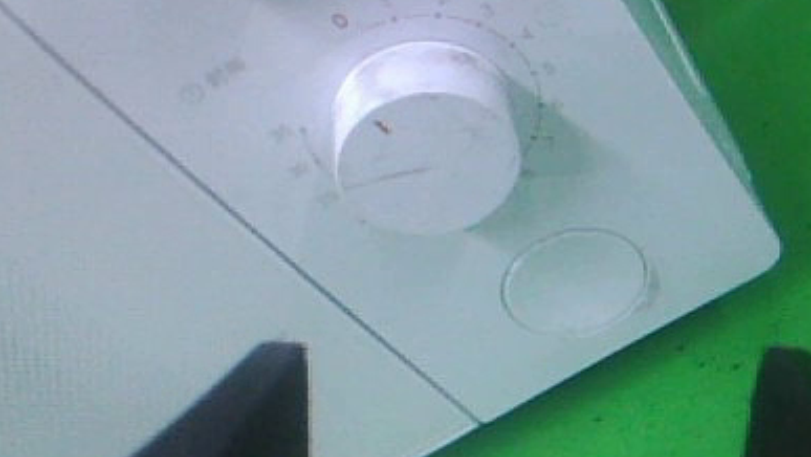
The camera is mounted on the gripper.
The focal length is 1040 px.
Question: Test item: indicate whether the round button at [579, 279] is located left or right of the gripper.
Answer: Should be right.

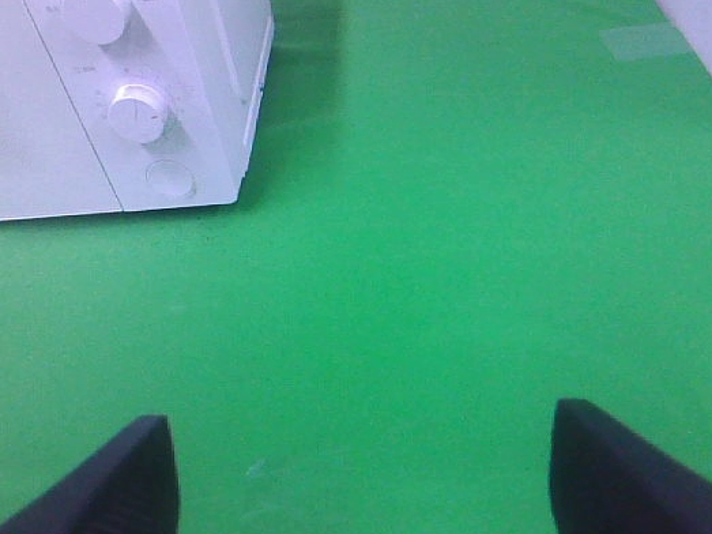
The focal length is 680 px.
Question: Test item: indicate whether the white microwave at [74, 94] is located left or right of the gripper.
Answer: Should be left.

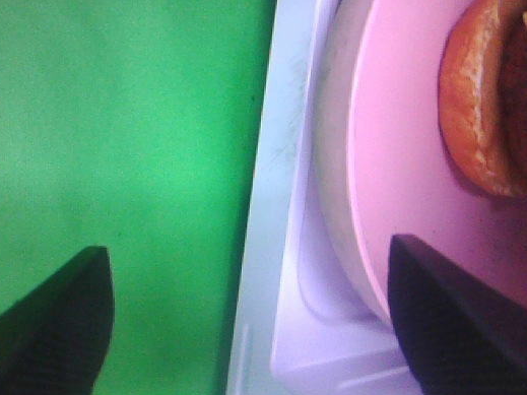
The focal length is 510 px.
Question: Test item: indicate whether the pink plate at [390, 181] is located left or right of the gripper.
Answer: Should be right.

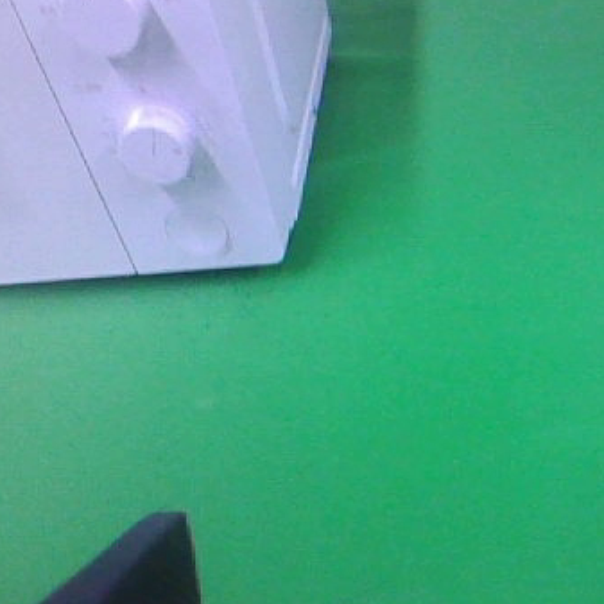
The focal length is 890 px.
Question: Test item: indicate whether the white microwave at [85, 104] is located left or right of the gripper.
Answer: Should be left.

